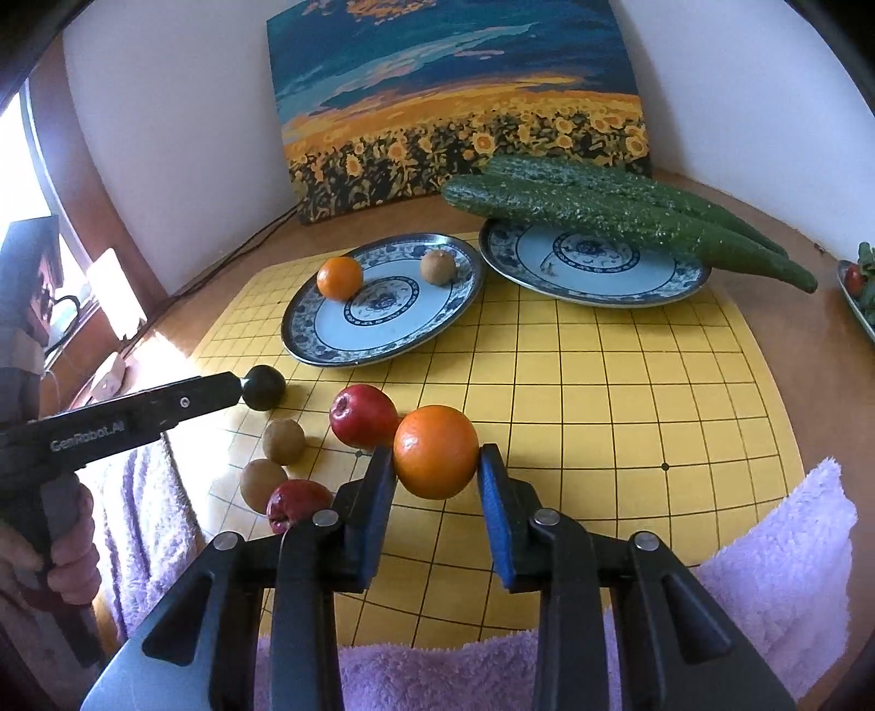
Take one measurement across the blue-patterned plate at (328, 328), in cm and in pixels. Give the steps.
True size ≈ 14.5 cm
Edge pixels: (281, 340), (480, 260)
Size in the image = √((480 − 281)² + (340 − 260)²) = 214 px
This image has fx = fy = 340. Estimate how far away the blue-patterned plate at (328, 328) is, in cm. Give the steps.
Depth = focal length × true size ÷ size in the image = 340 × 14.5 ÷ 214 = 23.0 cm
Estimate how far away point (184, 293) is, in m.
0.419
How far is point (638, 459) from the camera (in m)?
0.122
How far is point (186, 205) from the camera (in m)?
0.393
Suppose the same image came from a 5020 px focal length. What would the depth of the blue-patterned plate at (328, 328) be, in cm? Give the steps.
Depth = focal length × true size ÷ size in the image = 5020 × 14.5 ÷ 214 = 340.1 cm
